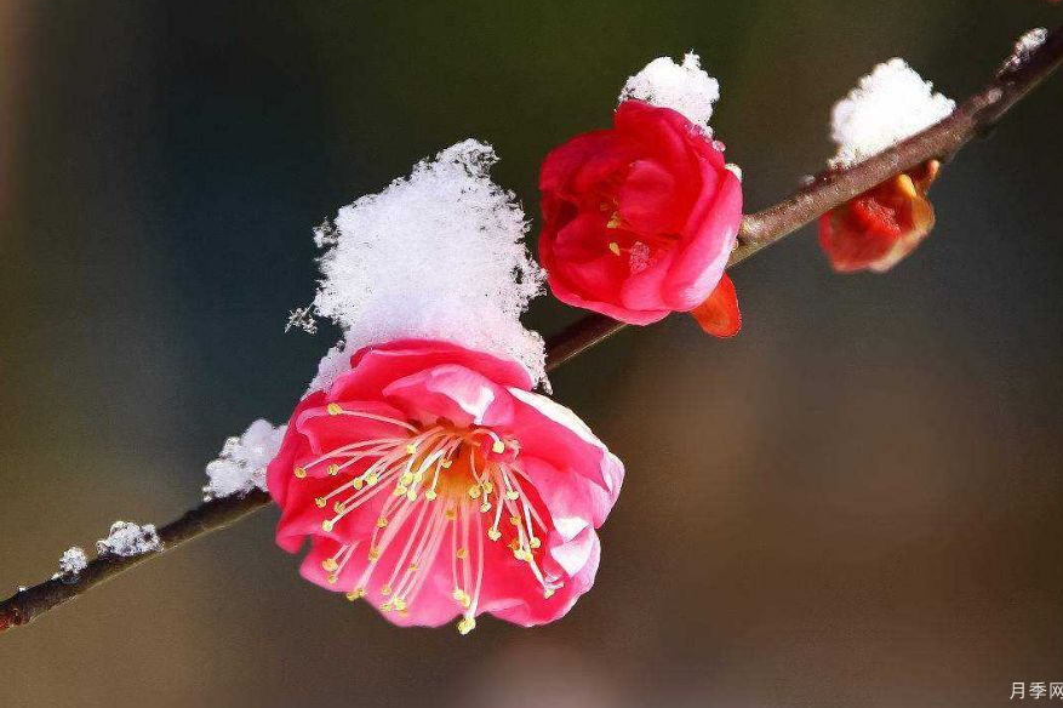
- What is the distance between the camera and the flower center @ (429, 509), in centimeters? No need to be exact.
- Its depth is about 11 cm.
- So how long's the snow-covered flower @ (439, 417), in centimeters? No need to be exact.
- Probably 3 cm.
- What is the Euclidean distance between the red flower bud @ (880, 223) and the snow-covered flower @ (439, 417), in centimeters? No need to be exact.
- Roughly 3 cm in a straight line.
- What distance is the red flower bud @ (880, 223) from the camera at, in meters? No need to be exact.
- 0.10 m, roughly.
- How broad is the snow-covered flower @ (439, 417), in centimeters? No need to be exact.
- It's about 2 cm across.
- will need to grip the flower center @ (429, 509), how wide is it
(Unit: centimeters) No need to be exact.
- Something like 2 cm.
